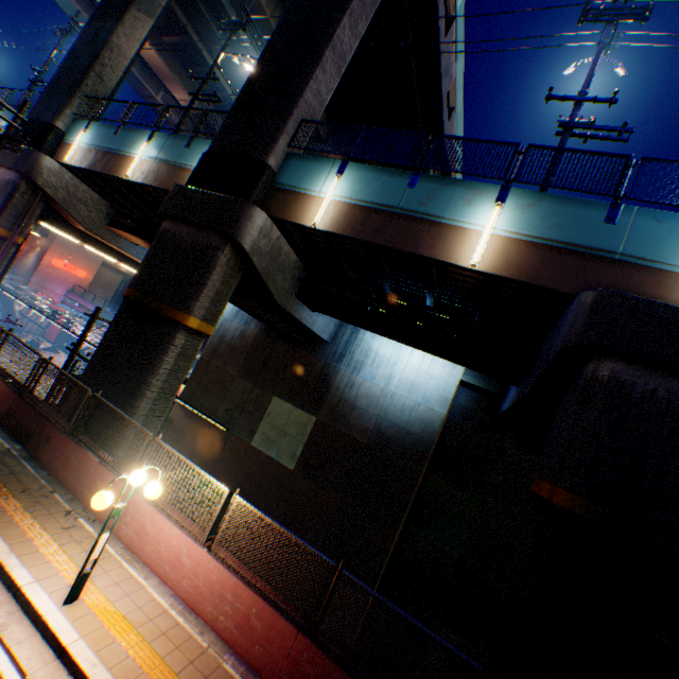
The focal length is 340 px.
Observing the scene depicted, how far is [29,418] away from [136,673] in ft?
24.9

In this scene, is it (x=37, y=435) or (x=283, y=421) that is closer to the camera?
(x=37, y=435)

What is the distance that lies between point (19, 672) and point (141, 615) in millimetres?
1647

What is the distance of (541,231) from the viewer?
339 inches

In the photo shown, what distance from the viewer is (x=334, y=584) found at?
19.5ft

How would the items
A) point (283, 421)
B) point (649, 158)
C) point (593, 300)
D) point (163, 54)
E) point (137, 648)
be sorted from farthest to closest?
point (163, 54) > point (283, 421) > point (649, 158) > point (593, 300) > point (137, 648)

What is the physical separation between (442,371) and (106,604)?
14788mm

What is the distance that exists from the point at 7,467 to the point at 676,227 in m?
16.6

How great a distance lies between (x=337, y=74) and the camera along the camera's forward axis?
1309 centimetres

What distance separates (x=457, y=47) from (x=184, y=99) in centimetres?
2462

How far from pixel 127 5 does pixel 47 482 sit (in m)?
23.8

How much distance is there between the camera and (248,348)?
21109 millimetres

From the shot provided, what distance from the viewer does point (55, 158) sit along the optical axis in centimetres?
1741

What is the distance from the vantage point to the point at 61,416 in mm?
9570

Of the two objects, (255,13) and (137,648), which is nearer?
(137,648)

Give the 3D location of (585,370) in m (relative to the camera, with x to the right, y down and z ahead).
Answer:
(5.13, 0.65, 7.09)

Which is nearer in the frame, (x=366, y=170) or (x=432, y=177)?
(x=432, y=177)

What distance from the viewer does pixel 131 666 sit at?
5.07 meters

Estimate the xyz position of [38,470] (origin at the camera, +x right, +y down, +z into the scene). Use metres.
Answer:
(-7.53, 3.28, 8.50)

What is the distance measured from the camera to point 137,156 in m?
15.2

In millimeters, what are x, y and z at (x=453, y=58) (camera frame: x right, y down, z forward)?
(6902, -16983, 20547)

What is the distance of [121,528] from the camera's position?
7488 millimetres

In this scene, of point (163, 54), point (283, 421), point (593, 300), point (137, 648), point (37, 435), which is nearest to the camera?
point (137, 648)
